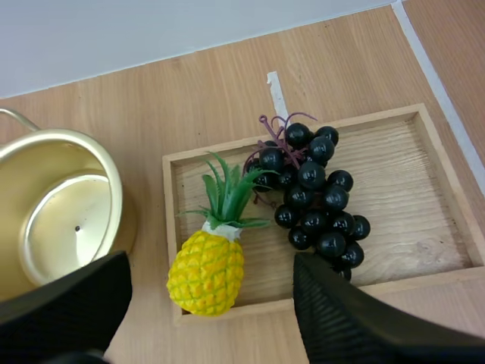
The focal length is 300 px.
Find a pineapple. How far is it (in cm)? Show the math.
Pixel: (206, 273)
Edges: (189, 311), (244, 176)
Span in the image = √((244 − 189)² + (311 − 176)²) = 146 px
Physical span ≈ 10.8 cm
Depth = focal length × physical span / span in the image = 300 × 10.8 / 146 = 22.2 cm
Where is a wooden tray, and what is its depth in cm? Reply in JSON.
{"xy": [427, 233], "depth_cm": 25.5}
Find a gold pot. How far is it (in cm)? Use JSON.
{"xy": [68, 214], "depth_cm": 31.4}
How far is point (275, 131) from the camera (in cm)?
31.5
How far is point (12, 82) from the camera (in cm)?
36.6
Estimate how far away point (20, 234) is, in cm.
30.4
